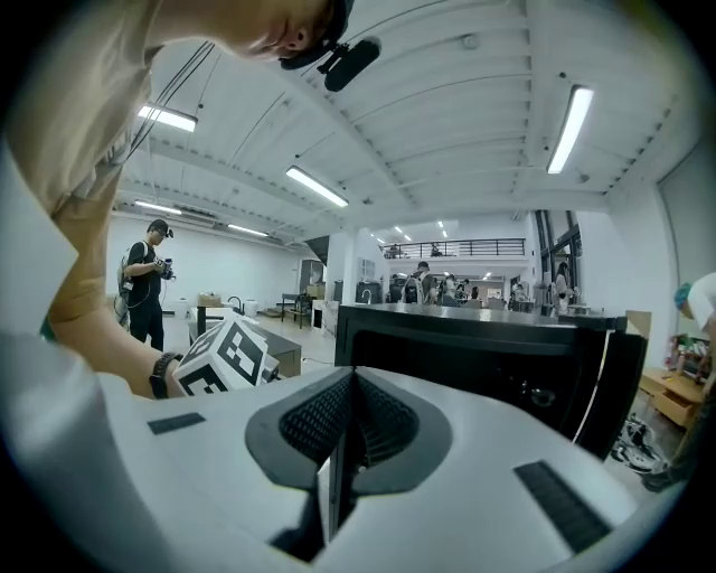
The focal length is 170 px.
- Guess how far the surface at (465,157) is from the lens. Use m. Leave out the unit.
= 1.79
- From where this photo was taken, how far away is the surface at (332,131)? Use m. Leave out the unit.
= 1.72
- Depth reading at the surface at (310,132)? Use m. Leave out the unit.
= 1.74
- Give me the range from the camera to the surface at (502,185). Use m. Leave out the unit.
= 2.09
